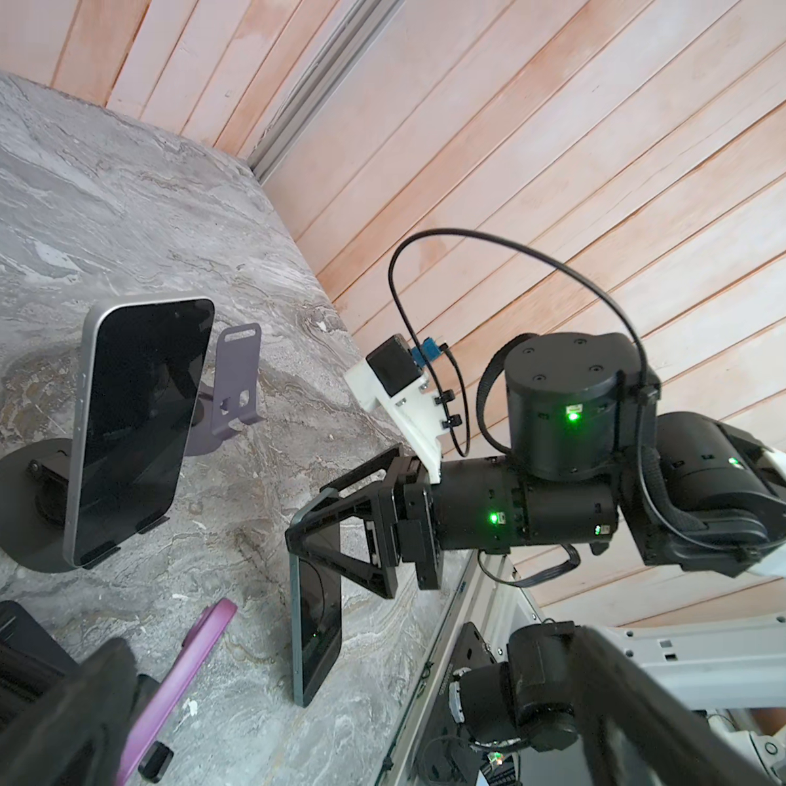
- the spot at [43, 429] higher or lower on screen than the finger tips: Higher
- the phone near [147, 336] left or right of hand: Left
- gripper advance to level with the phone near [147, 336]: 129 millimetres
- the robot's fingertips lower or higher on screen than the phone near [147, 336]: Lower
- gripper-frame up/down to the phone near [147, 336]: 22 millimetres up
